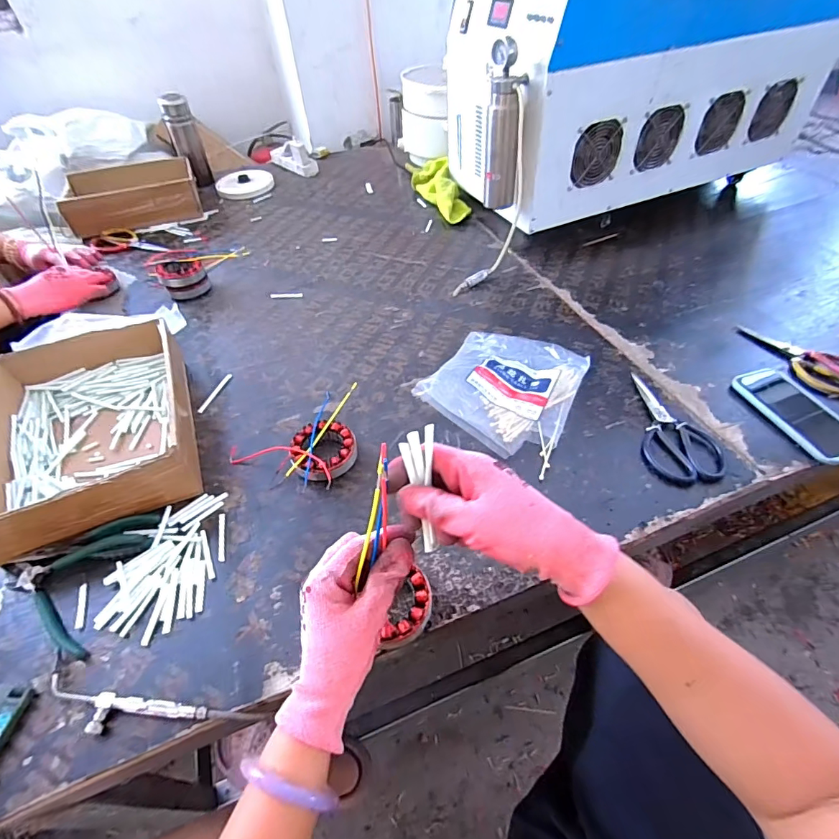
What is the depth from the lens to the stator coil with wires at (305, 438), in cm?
63.7
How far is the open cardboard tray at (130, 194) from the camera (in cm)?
118.3
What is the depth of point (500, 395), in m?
0.648
